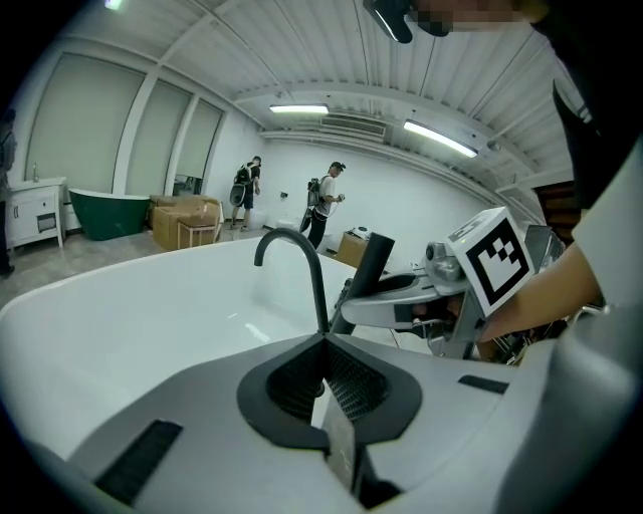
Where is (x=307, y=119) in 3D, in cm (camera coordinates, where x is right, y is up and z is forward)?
(-28.1, 309.8, 266.2)

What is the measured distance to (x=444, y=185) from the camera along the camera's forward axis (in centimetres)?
259.0

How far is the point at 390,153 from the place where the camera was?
98.74 inches

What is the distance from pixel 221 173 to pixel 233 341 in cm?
367.0

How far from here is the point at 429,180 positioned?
2.672m

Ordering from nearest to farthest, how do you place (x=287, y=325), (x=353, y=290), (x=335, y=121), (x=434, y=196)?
(x=353, y=290), (x=287, y=325), (x=335, y=121), (x=434, y=196)

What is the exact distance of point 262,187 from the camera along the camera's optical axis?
12.544ft

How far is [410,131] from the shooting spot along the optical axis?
2049 millimetres

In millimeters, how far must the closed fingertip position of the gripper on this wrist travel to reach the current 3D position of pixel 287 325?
948

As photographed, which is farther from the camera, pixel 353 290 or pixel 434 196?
pixel 434 196

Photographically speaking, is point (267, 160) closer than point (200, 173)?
No

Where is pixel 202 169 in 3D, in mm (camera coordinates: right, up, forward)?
(-2492, 1915, 2453)

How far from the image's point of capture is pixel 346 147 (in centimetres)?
297.3

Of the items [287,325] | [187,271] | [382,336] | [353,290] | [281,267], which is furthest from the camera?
[382,336]

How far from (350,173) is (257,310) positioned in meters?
3.349

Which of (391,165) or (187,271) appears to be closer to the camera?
(187,271)

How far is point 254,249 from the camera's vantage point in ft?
3.260

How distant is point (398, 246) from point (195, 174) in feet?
15.207

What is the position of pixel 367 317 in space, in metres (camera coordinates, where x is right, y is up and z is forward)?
(0.049, -0.062, 0.152)

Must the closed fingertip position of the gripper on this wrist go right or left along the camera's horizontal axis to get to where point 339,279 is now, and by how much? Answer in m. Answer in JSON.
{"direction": "right", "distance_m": 0.118}

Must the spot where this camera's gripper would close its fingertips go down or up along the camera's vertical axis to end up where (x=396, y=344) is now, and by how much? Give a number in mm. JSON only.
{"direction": "down", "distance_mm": 760}

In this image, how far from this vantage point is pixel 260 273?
3.504 ft

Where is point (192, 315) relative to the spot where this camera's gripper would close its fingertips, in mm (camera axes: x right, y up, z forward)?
(-647, -227, 492)

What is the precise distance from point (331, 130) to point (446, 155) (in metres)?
2.409

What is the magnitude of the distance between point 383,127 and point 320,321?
3.205 meters

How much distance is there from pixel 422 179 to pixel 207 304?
3.997m

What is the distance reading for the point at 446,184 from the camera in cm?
257.0
